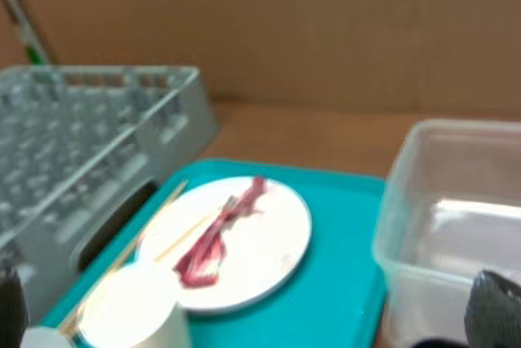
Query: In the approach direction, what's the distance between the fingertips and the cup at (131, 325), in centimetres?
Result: 17.8
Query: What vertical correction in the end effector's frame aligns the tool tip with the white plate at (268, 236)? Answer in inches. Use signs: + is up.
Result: -9.6
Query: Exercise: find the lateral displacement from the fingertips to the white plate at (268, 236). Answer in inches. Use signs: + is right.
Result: 0.9
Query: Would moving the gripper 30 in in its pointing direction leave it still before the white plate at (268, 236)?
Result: No.
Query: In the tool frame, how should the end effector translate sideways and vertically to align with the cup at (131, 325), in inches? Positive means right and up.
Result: [-3.3, -8.2]
